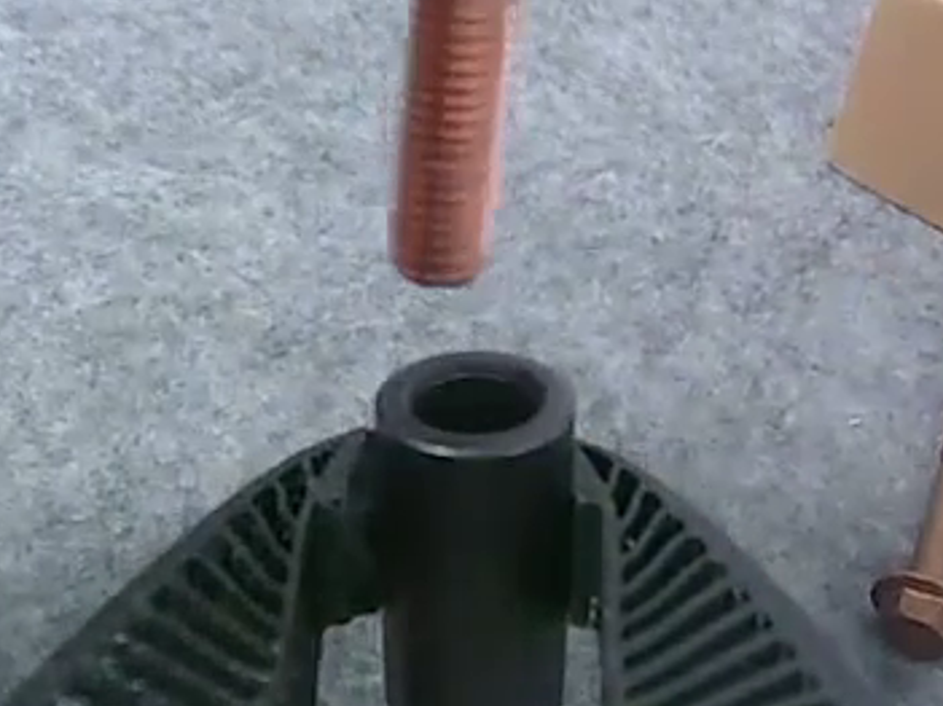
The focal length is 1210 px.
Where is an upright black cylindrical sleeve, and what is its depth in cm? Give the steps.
Position in the image: (471, 551)
Opposite edges: (377, 551), (568, 551)
Size in the image = 568 - 377 = 191 px
True size ≈ 1.9 cm
Depth = focal length · true size / size in the image = 1210 · 1.9 / 191 = 12.0 cm
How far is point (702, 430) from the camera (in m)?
0.287
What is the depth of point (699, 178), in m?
0.342
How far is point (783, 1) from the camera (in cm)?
39.9
